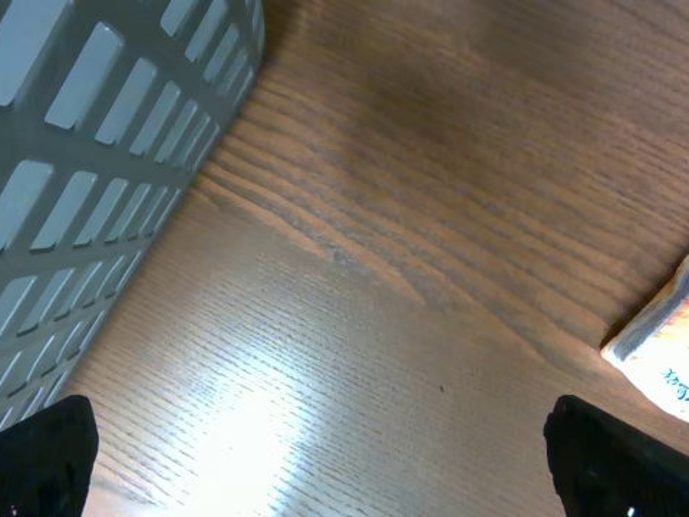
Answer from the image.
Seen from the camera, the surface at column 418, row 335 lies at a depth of 27.4 centimetres.
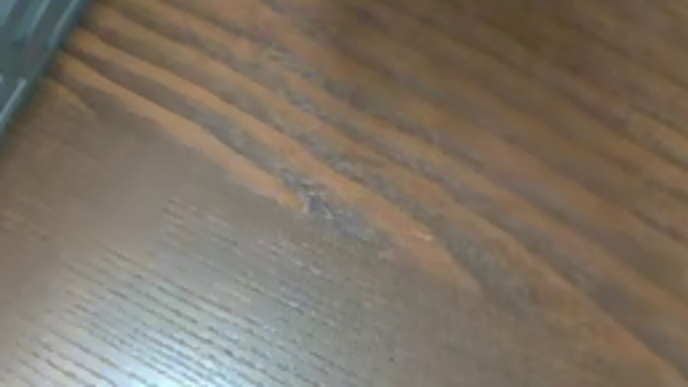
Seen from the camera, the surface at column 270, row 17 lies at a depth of 27.4 centimetres.
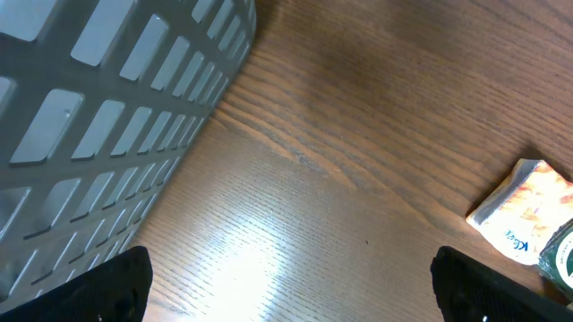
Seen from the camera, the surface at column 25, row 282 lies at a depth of 13.0 centimetres.
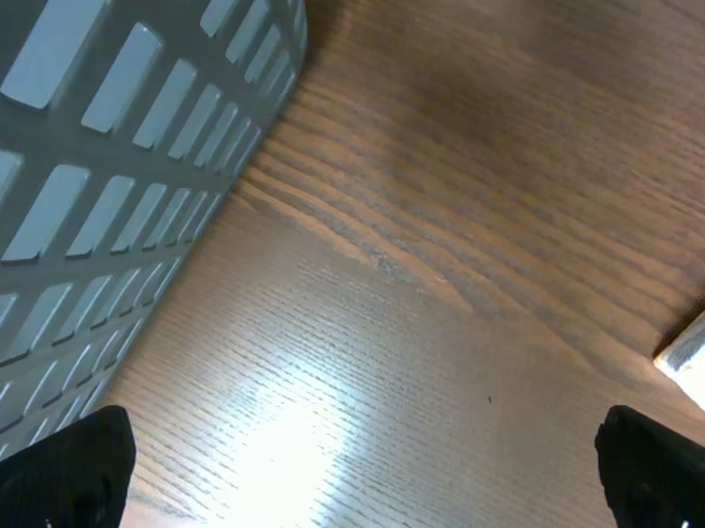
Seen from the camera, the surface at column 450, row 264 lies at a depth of 26.8 centimetres.
